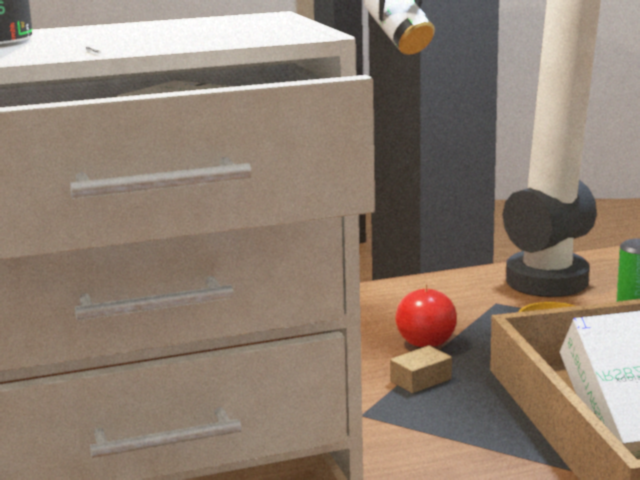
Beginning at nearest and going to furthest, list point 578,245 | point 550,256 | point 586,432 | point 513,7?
point 586,432
point 550,256
point 578,245
point 513,7

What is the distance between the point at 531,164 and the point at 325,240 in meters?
0.78

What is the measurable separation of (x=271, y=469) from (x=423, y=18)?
0.94 m

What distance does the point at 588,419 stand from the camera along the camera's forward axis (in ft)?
3.69

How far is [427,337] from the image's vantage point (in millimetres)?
1448

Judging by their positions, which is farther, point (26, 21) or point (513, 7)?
point (513, 7)

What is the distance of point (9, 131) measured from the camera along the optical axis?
2.417ft

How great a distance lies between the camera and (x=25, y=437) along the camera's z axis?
0.89 metres

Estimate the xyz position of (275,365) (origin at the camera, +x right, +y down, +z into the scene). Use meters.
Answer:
(-0.038, 0.106, 0.940)

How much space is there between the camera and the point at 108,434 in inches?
35.87

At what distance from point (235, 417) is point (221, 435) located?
0.064 ft

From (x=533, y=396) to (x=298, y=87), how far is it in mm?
615

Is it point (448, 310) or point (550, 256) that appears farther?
point (550, 256)

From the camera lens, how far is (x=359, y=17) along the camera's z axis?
3.76 meters

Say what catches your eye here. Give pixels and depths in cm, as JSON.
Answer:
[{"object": "box", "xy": [420, 369], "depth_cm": 135.4}]

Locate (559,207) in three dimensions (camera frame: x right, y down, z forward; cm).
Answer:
(34.5, -4.7, 160.6)

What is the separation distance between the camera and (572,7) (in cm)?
150.5

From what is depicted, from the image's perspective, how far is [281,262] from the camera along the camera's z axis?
0.91 meters
